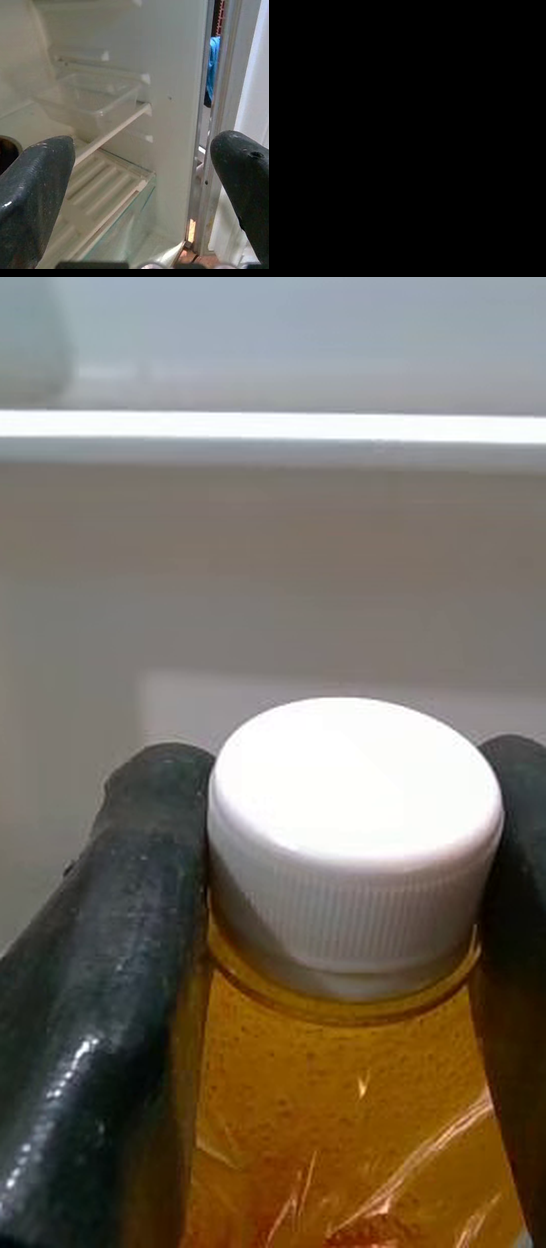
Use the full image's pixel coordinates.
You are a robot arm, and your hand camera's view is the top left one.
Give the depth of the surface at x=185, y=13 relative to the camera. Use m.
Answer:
0.29
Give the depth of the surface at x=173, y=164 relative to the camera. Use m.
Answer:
0.46
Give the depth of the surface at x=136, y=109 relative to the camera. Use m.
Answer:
0.41
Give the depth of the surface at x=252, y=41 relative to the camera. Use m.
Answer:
0.26
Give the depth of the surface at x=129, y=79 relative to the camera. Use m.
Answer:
0.39
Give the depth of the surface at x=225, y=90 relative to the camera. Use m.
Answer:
0.32
